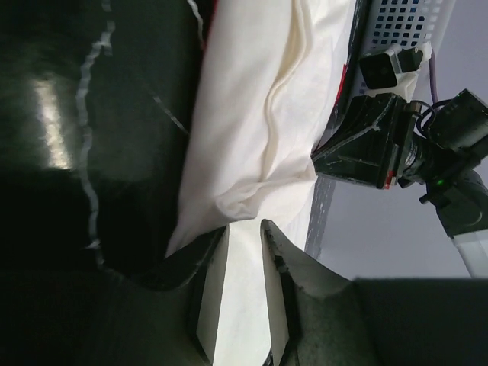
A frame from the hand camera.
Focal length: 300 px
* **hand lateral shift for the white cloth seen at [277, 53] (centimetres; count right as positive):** 1.5
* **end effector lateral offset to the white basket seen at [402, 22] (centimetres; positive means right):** 22.4
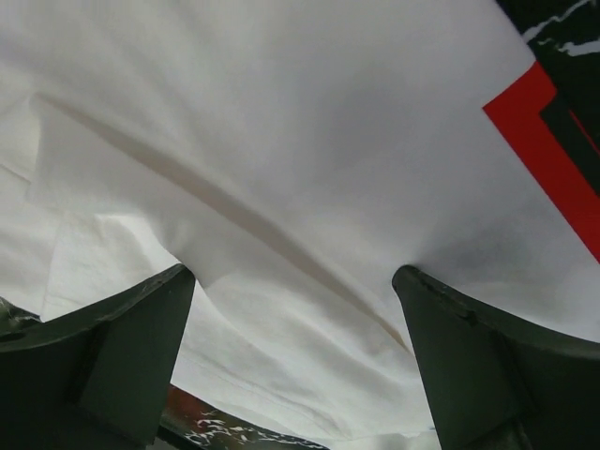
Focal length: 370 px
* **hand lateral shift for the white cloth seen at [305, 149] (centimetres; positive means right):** 0.3
